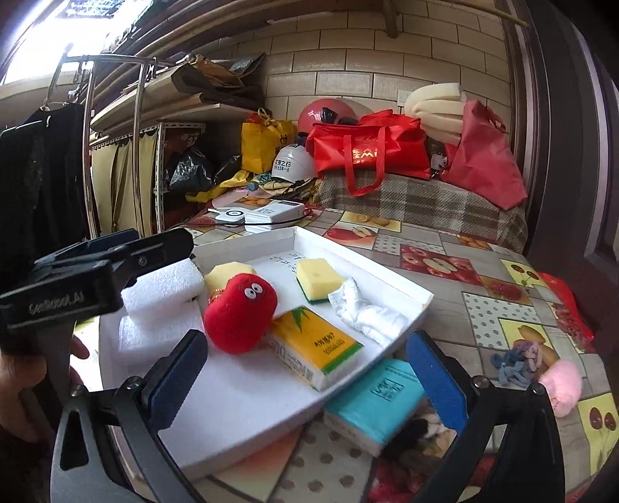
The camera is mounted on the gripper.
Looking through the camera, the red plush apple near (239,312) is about 16.9 cm away.
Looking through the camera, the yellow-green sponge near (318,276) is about 27.4 cm away.
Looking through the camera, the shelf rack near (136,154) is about 67.4 cm away.
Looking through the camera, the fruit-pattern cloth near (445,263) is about 40.4 cm away.
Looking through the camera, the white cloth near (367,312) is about 21.8 cm away.
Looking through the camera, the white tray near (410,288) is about 24.6 cm away.
